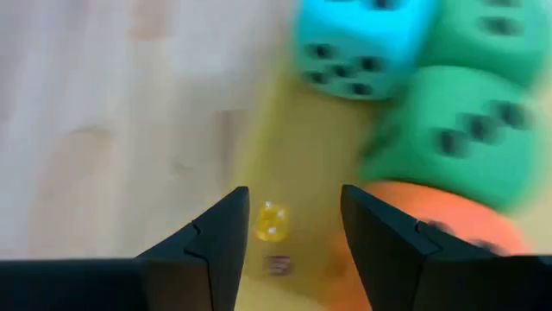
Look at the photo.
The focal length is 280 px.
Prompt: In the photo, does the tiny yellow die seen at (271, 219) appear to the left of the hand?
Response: Yes

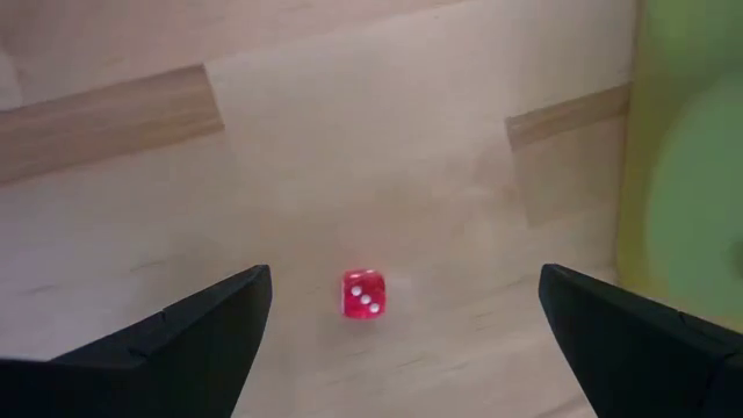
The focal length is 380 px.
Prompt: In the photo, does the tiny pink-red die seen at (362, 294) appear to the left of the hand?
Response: Yes

